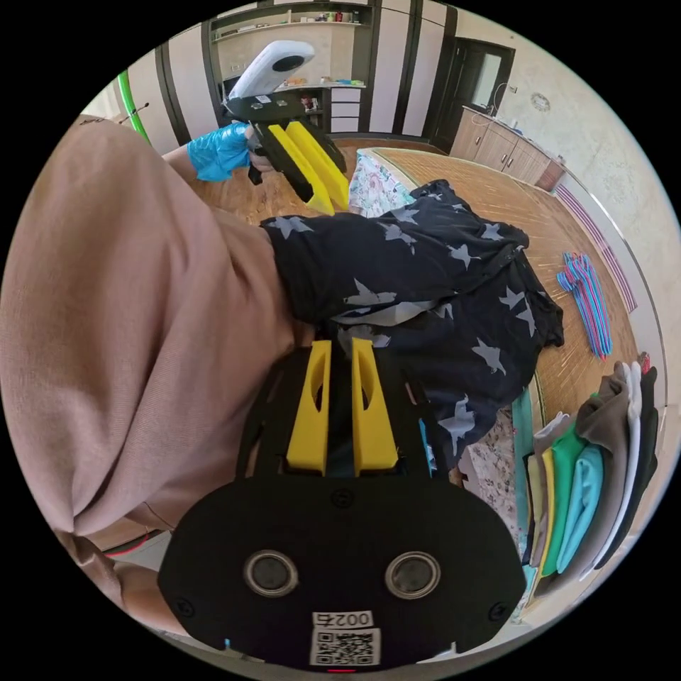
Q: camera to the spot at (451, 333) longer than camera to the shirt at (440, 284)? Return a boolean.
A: False
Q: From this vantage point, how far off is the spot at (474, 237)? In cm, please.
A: 53 cm.
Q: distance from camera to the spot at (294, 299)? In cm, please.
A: 28 cm.
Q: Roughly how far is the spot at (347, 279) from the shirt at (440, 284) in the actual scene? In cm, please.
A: 25 cm.
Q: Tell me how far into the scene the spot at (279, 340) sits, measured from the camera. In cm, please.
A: 22 cm.
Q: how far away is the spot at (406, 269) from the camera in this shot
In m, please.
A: 0.41 m.
